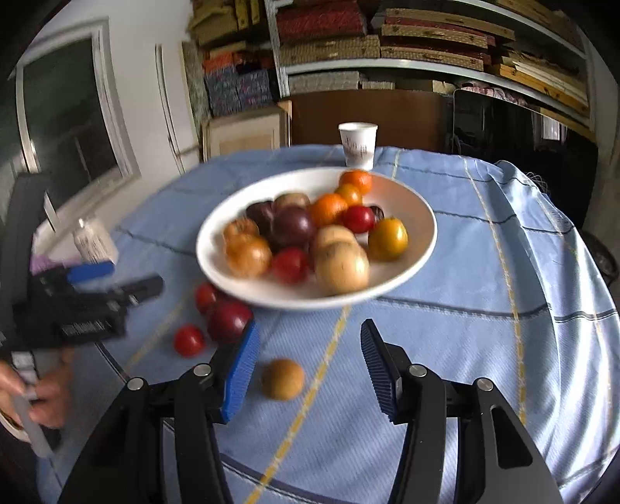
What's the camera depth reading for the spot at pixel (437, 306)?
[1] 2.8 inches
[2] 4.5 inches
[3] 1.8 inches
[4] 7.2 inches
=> 4
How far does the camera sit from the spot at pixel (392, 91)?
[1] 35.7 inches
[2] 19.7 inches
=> 1
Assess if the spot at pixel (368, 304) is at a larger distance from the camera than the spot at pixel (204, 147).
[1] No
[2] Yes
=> 1
